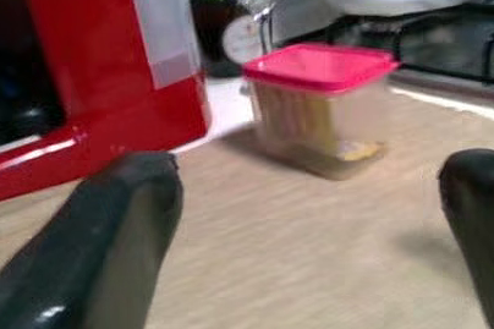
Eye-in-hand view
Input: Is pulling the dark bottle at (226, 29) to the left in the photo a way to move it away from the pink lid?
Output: Yes.
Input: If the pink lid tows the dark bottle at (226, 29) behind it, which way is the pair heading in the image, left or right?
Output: Right.
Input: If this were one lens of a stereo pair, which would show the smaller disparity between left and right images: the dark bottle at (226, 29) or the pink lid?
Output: The dark bottle.
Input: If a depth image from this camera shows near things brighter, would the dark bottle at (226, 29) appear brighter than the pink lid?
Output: No.
